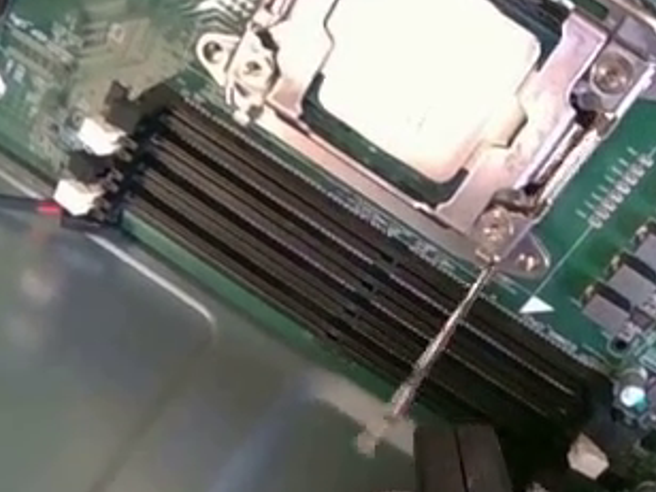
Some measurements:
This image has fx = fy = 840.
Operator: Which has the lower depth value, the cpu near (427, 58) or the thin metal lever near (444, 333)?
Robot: The cpu.
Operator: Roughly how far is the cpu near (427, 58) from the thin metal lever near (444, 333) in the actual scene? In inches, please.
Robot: It's about 3.0 inches.
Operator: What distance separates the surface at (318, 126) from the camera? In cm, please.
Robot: Approximately 21.0 centimetres.
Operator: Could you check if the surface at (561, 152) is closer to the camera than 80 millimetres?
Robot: No.
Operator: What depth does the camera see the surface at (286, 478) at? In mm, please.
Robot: Roughly 214 millimetres.
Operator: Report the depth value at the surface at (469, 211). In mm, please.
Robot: Roughly 203 millimetres.
